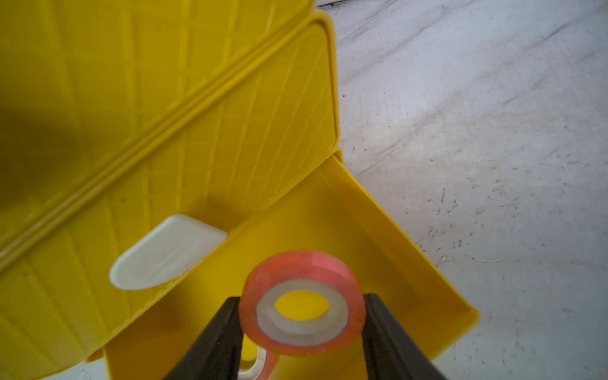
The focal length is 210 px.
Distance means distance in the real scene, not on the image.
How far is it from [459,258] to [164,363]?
230 mm

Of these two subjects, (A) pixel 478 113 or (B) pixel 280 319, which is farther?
(A) pixel 478 113

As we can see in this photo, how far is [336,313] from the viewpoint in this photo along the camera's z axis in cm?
8.1

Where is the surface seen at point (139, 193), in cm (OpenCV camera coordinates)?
(-4.9, 0.2, 6.5)

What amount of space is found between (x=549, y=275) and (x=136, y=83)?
0.244 meters

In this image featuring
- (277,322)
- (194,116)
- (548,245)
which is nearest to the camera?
(194,116)

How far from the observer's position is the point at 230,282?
184mm

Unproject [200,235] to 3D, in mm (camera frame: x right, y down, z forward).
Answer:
(-41, 19, 87)

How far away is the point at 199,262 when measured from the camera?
0.343 feet

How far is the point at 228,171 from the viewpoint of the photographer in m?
0.083

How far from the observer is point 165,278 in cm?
9.1

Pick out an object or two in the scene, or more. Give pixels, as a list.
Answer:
- pulled-out lowest yellow plastic drawer (407, 260)
- red-orange see-through tape roll (328, 268)

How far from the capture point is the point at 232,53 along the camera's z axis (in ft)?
0.177

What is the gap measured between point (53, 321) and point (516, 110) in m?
0.329

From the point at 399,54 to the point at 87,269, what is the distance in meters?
0.300

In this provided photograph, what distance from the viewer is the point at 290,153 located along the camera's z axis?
101mm

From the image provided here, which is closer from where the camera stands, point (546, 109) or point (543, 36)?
point (546, 109)

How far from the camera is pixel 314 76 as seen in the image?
0.077 m
